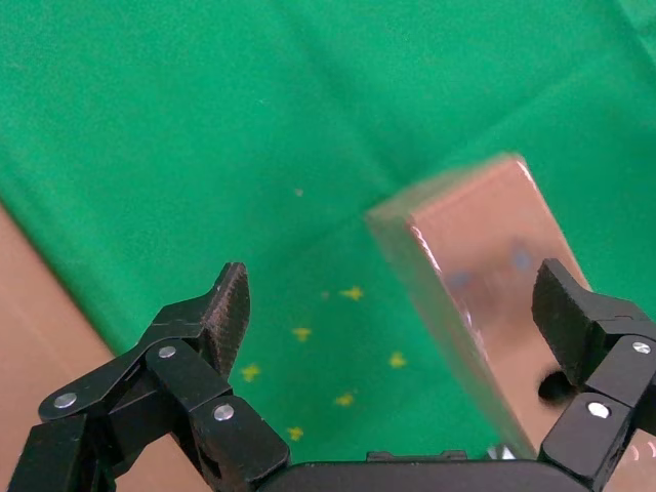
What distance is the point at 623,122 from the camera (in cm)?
39.5

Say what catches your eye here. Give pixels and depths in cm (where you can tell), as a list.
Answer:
- box [485, 267]
- green cloth [234, 133]: 38.5 cm

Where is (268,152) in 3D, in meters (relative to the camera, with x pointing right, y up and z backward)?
(-0.050, 0.080, -0.389)

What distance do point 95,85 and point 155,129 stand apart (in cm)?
5.6

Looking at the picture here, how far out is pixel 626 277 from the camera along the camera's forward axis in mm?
415

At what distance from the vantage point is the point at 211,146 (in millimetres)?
385

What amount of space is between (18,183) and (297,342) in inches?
10.42

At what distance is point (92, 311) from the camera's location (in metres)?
0.396

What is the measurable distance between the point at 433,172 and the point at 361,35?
0.433 feet

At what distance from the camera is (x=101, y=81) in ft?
1.229

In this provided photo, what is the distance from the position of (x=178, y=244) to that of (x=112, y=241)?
0.054 metres

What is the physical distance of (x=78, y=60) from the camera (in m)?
0.371

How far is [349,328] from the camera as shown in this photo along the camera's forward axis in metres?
0.415

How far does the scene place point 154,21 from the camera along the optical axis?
1.209ft

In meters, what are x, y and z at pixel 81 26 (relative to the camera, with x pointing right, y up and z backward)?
(-0.194, 0.174, -0.368)
